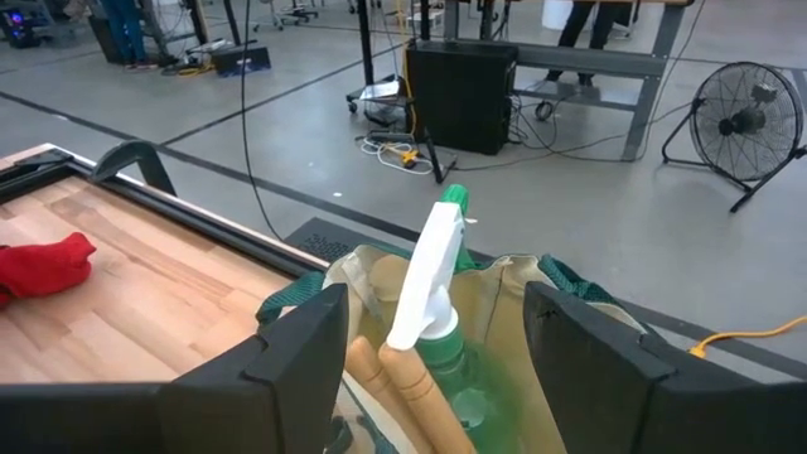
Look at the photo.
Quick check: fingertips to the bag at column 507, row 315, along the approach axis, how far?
about 9.0 cm
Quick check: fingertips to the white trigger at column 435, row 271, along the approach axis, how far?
about 7.6 cm
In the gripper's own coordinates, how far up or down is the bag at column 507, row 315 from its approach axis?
down: 6.2 cm
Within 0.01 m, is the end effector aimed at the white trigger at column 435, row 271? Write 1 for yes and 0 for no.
0
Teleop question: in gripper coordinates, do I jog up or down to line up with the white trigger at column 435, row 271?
down
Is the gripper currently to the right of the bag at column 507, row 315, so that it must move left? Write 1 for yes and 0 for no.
0
